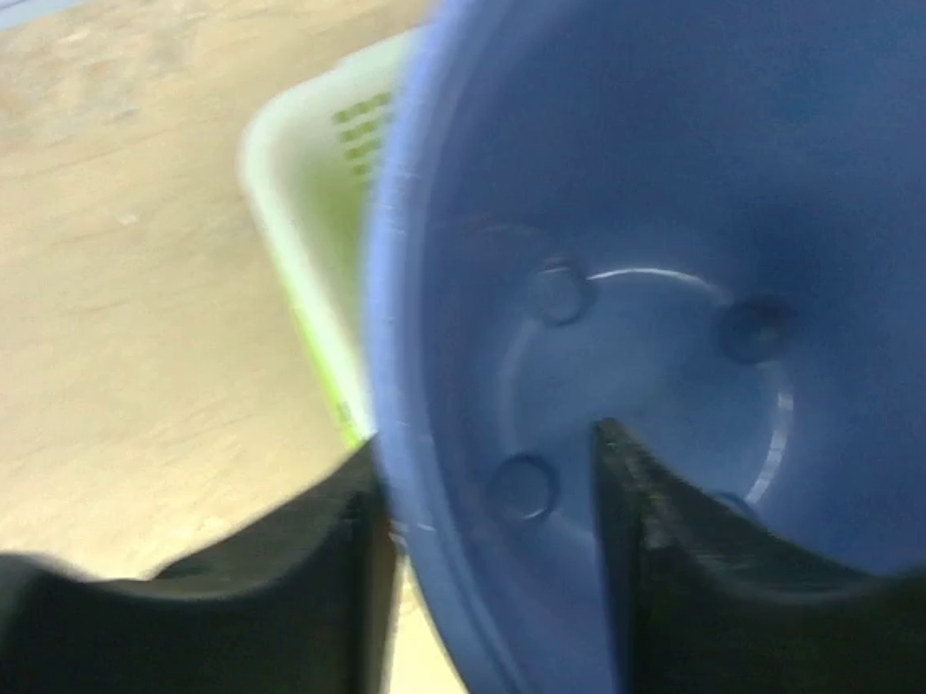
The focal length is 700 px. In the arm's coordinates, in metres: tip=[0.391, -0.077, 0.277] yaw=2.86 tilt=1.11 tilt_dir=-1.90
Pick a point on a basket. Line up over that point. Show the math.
Basket: at (311, 139)
Spot straight below the gripper: (472, 480)
Gap right in the picture ≈ -0.079 m
Gap up in the picture ≈ 0.155 m
Picture right, in the arm's axes = (cos(yaw), sin(yaw)) = (cos(2.86), sin(2.86)) = (-0.961, 0.278)
Picture up, in the arm's axes = (-sin(yaw), cos(yaw)) = (-0.278, -0.961)
Move = gap right × picture right + gap up × picture up = -0.079 × (-0.961, 0.278) + 0.155 × (-0.278, -0.961) = (0.033, -0.171) m
New position = tip + move = (0.391, -0.077) + (0.033, -0.171) = (0.424, -0.248) m
Distance to move = √(0.033² + (-0.171)²) = 0.174 m
Lined up to begin with (within 0.02 m)? 0.174 ≥ 0.02, so no
